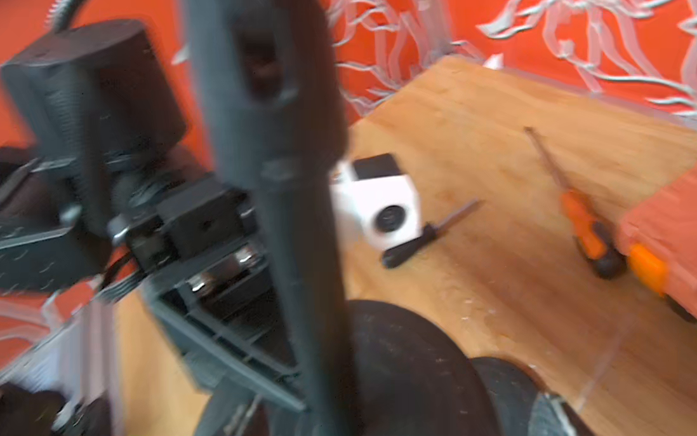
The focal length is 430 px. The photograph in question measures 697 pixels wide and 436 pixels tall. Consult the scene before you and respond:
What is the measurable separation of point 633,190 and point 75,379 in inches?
29.69

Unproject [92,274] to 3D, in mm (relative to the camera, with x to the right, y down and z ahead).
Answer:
(-151, 30, 284)

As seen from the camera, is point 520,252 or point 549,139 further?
point 549,139

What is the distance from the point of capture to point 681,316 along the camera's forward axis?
1.117 feet

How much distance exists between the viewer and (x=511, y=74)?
0.700 metres

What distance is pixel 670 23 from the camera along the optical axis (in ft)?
1.432

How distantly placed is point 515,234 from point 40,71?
435mm

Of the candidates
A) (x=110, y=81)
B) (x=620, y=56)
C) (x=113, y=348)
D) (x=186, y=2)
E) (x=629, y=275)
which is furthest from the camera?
(x=113, y=348)

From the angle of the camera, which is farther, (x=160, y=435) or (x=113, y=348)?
(x=113, y=348)

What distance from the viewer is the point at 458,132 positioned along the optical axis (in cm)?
64.4

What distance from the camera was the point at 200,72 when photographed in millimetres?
72

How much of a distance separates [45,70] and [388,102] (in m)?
0.639

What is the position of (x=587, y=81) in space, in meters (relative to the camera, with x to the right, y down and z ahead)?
(0.363, -0.194, 0.590)

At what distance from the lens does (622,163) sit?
0.470 metres

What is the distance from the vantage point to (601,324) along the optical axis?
0.373m

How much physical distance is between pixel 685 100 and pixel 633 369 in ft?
1.125

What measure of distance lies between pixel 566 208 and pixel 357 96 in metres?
0.494

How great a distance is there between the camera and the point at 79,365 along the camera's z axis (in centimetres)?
67.4

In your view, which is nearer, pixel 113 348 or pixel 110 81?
pixel 110 81

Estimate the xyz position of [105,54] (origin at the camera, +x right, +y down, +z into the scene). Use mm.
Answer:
(-119, -77, 222)

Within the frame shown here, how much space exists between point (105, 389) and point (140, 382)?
56 mm

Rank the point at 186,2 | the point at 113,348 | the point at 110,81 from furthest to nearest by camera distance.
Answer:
1. the point at 113,348
2. the point at 110,81
3. the point at 186,2

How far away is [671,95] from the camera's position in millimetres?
488
